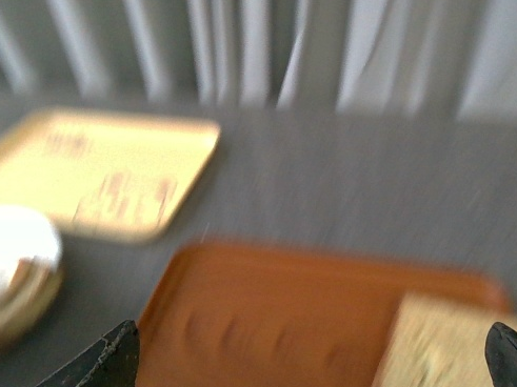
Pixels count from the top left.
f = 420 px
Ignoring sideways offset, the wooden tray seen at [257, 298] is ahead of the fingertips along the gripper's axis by 22 centimetres.
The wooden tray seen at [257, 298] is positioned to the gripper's left.
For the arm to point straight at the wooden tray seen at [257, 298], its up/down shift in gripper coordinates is 16 centimetres down.
